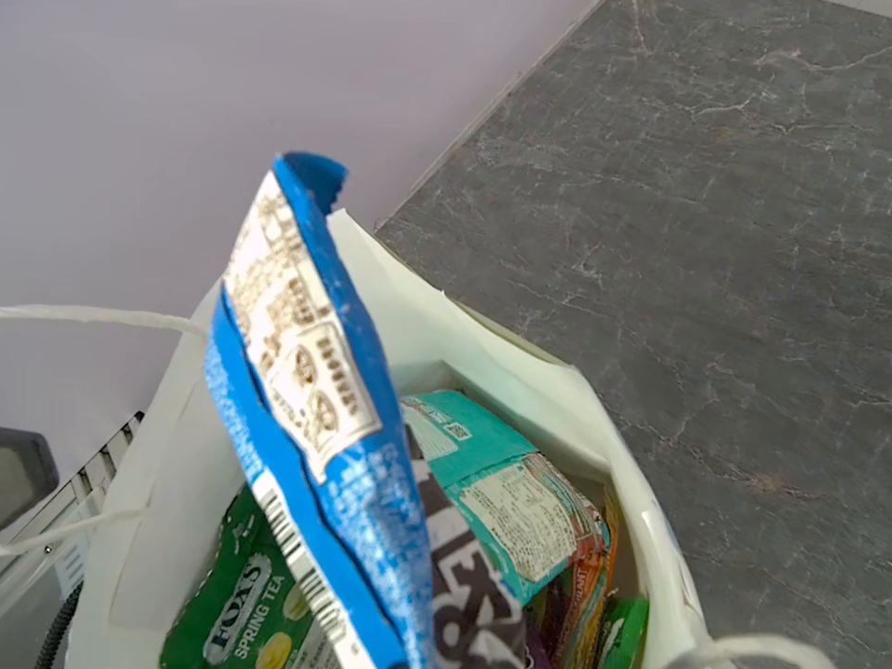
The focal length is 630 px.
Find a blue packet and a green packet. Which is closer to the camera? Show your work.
Blue packet: pixel (404, 591), depth ~ 8.9 cm
Green packet: pixel (248, 649), depth ~ 25.8 cm
Depths: 8.9 < 25.8
Closer: blue packet
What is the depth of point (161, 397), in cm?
23.3
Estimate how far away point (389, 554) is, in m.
0.09
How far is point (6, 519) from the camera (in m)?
0.16
